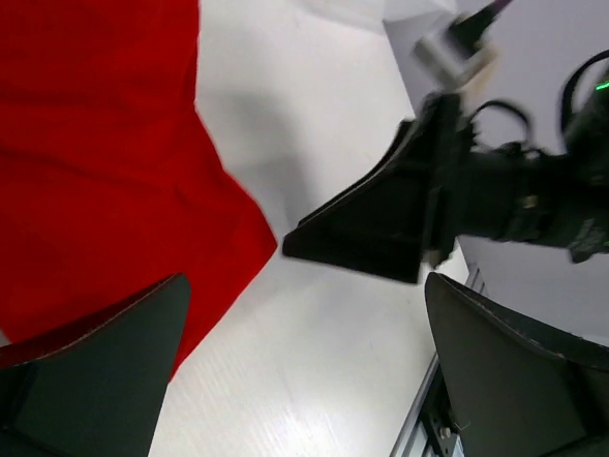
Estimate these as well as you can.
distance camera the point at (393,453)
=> 366 millimetres
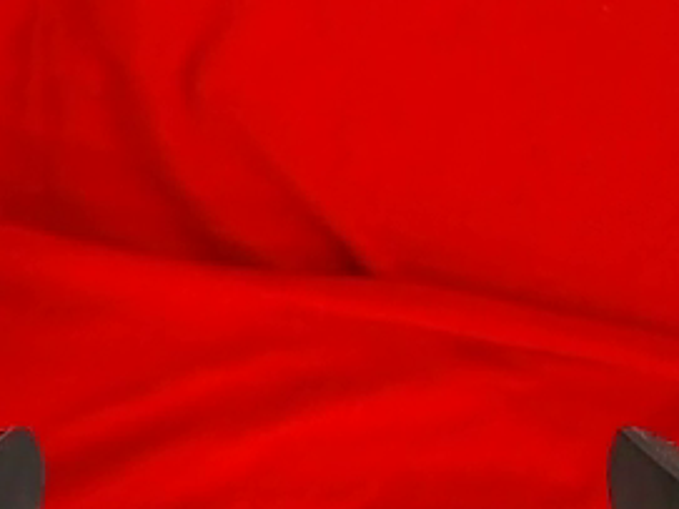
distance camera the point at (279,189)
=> 332 millimetres
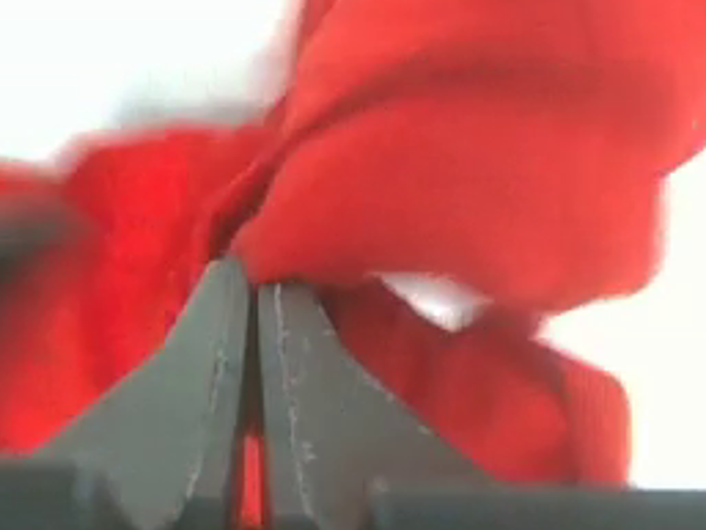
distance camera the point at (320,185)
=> 153 millimetres
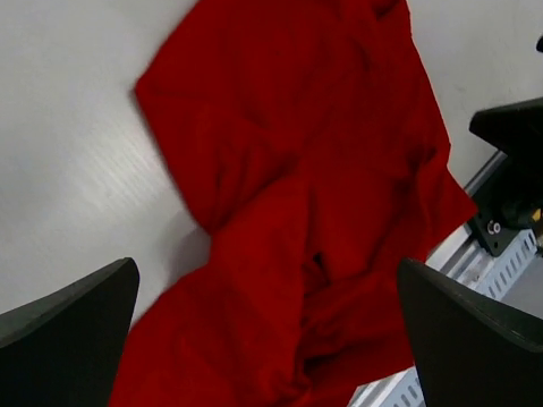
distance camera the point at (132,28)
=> 305 millimetres
